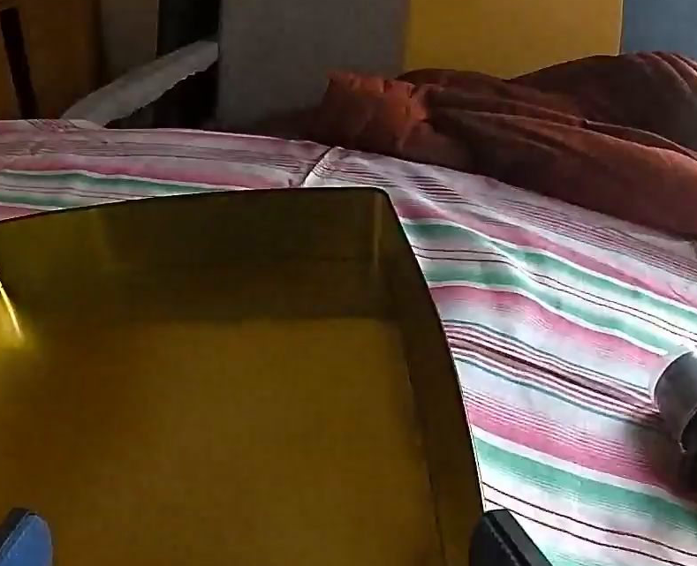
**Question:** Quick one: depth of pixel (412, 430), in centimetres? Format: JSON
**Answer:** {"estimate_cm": 24.6}

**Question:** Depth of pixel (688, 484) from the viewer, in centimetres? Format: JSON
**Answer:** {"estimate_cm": 23.2}

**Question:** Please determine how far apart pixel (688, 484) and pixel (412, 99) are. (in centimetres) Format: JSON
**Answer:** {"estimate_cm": 40.7}

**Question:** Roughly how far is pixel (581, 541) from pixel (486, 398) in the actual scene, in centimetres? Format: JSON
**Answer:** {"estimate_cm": 8.9}

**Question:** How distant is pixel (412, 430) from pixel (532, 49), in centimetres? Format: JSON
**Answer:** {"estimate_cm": 84.7}

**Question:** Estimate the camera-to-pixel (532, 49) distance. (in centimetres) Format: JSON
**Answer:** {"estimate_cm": 86.8}

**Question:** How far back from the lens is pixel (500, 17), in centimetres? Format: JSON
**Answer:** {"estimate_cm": 86.1}

